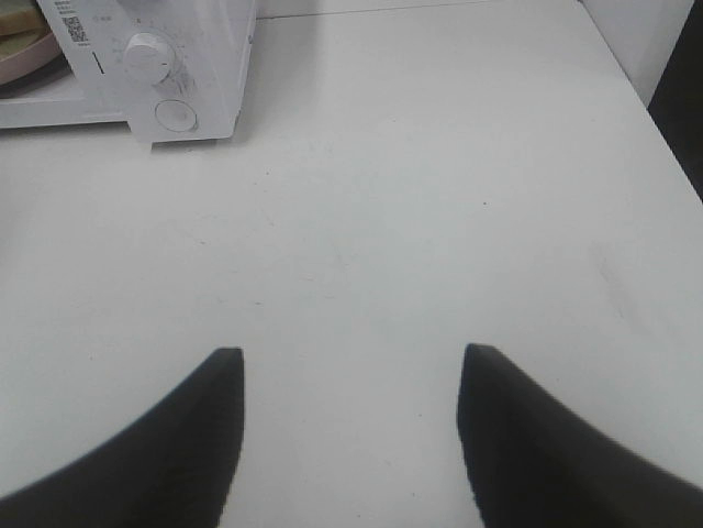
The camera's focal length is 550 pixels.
Taking depth into account, the surface at (618, 352) and the surface at (110, 99) are 45.6 cm apart.
From the lens, the surface at (110, 99) is about 48.6 cm away.
When the surface at (681, 216) and the surface at (618, 352) are compared by distance to the camera, the closer is the surface at (618, 352).
From the viewpoint of this photo, the surface at (314, 495) is 33.4 cm away.
The surface at (513, 191) is farther from the camera than the surface at (472, 301) by 6.9 cm.
The camera sees the surface at (249, 85) at a depth of 60.5 cm.
